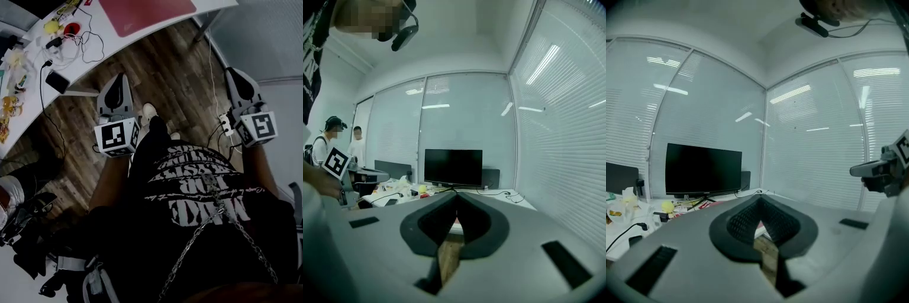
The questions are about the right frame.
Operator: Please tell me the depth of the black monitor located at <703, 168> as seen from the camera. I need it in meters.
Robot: 0.622
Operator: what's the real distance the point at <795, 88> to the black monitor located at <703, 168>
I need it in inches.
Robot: 55.4
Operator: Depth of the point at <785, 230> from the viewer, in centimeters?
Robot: 6.1
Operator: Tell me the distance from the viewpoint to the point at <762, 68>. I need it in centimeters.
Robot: 138.1
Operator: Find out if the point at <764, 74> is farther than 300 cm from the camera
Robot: no
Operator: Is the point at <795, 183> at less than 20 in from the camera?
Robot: no
